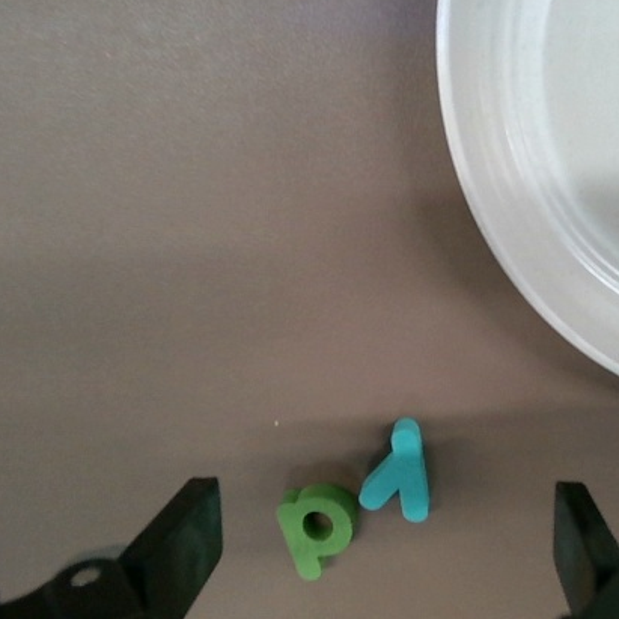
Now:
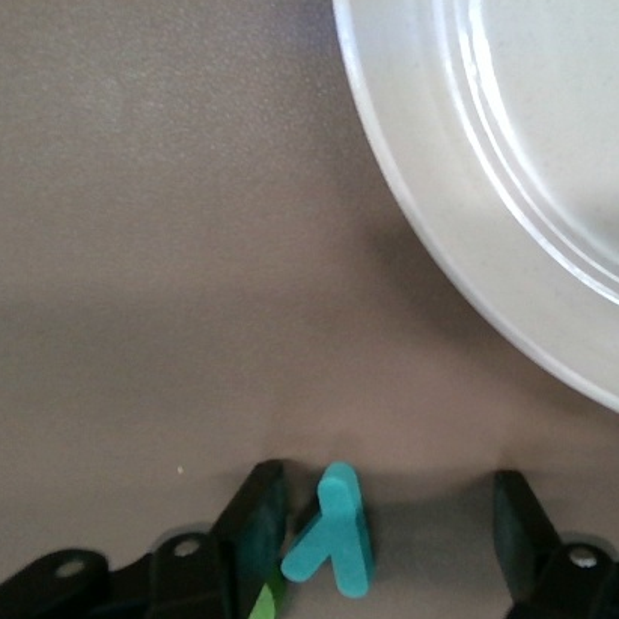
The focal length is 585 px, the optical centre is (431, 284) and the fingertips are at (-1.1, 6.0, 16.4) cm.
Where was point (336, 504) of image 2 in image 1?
[404, 448]
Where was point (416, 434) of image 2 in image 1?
[453, 388]
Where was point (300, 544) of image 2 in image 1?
[374, 480]
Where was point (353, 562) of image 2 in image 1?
[416, 494]
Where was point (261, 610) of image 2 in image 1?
[341, 531]
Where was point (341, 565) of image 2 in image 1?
[406, 497]
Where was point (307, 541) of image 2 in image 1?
[380, 478]
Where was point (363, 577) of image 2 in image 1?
[424, 506]
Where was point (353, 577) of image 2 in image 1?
[415, 506]
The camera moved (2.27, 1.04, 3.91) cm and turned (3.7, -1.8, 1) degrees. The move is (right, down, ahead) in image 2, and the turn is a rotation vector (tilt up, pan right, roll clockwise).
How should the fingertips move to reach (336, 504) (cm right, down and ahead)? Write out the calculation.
Same point in image 1: (404, 448)
Lens distortion: small
Without the rotation = (404, 448) rotated by (-3.7, 1.8, -1) degrees = (425, 490)
Parallax in x = 425 - 336 = 89 px
Pixels from centre = 425 - 431 = -6 px
Depth = (focal length × move right - pixels from centre × move ahead) / parallax = (585 × 2.27 - (-6) × 3.91) / 89 = (1327.95 - (-23.46)) / 89 = 1351.41 / 89 = 15.2 cm
Right of the camera = (x - centre x) × depth / focal length = (336 - 431) × 15.2 / 585 = -2.5 cm
Down from the camera = (y - centre y) × depth / focal length = (504 - 284) × 15.2 / 585 = 5.7 cm
From the fingertips = (right, down, depth) - fingertips = (-2.5, 5.7, 15.2) - (-1.1, 6.0, 16.4) = (-1.4, -0.3, -1.2) cm
Would closing now pinch that exact spot? yes
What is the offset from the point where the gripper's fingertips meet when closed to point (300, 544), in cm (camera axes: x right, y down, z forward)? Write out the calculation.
Same point in image 1: (374, 480)
Lens distortion: small
Without the rotation = (374, 480) rotated by (-3.7, 1.8, -1) degrees = (395, 523)
Parallax in x = 395 - 300 = 95 px
Pixels from centre = 395 - 431 = -36 px
Depth = (focal length × move right - pixels from centre × move ahead) / parallax = (585 × 2.27 - (-36) × 3.91) / 95 = (1327.95 - (-140.76)) / 95 = 1468.71 / 95 = 15.5 cm
Right of the camera = (x - centre x) × depth / focal length = (300 - 431) × 15.5 / 585 = -3.5 cm
Down from the camera = (y - centre y) × depth / focal length = (544 - 284) × 15.5 / 585 = 6.9 cm
From the fingertips = (right, down, depth) - fingertips = (-3.5, 6.9, 15.5) - (-1.1, 6.0, 16.4) = (-2.4, 0.9, -0.9) cm
Would closing now pinch that exact spot? maybe
